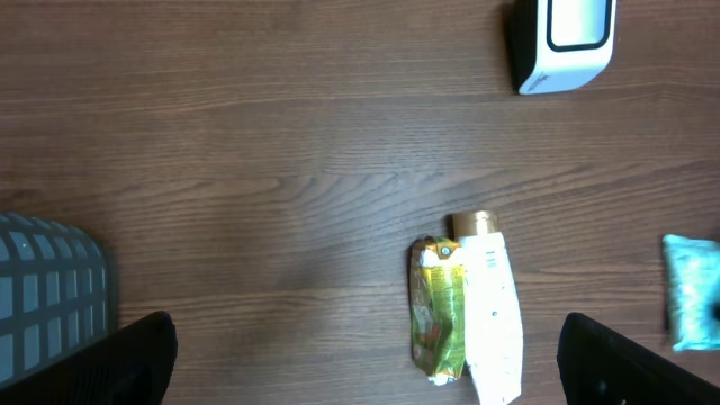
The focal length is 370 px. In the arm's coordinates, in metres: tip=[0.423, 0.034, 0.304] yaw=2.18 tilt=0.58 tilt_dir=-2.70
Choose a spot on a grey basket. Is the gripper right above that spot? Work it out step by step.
Grey basket: at (59, 316)
Going straight down, the gripper lands at: (328, 265)
Gap right in the picture ≈ -0.209 m
Gap up in the picture ≈ -0.035 m
Picture right, in the arm's axes = (cos(yaw), sin(yaw)) = (cos(2.18), sin(2.18)) = (-0.572, 0.820)
Picture up, in the arm's axes = (-sin(yaw), cos(yaw)) = (-0.820, -0.572)
Move = gap right · picture right + gap up · picture up = -0.209 · (-0.572, 0.820) + (-0.035) · (-0.820, -0.572) = (0.148, -0.151) m
Target = tip + move = (0.423, 0.034) + (0.148, -0.151) = (0.571, -0.117) m
Distance to move = √(0.148² + (-0.151)²) = 0.211 m
Lined up (within 0.02 m)? 0.211 ≥ 0.02, so no
